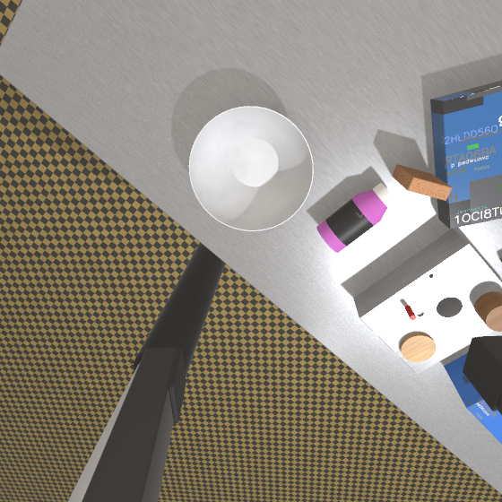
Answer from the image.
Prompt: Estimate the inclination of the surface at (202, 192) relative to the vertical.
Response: 25°

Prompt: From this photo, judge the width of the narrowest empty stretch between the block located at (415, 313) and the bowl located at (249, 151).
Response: 170 mm

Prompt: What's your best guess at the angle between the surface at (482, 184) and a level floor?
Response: 0°

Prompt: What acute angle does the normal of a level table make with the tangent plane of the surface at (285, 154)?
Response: 44°

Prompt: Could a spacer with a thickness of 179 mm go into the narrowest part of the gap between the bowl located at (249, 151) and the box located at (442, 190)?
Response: No

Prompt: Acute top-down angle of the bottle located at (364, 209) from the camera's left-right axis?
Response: 44°

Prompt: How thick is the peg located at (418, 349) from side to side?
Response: 45 mm

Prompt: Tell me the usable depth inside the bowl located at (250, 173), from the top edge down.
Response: 55 mm

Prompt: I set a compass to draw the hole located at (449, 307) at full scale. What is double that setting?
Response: 32 mm

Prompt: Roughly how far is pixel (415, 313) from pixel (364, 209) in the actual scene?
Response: 161 mm

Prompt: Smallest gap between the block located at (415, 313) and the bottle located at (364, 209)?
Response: 82 mm

